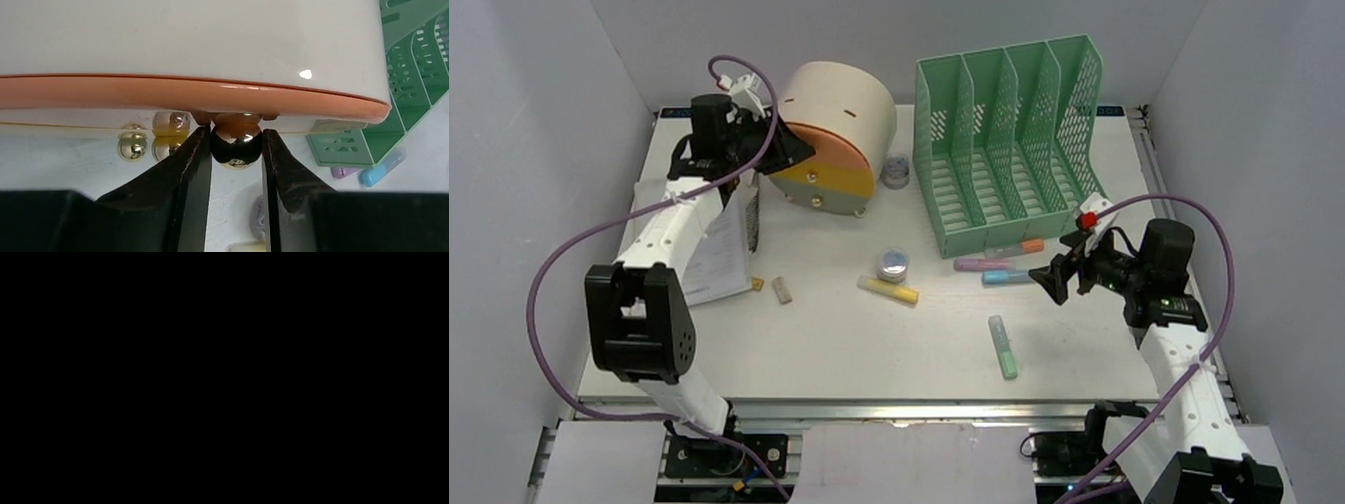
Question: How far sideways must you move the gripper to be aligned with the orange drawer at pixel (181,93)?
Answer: It comes to 0.5 inches to the left.

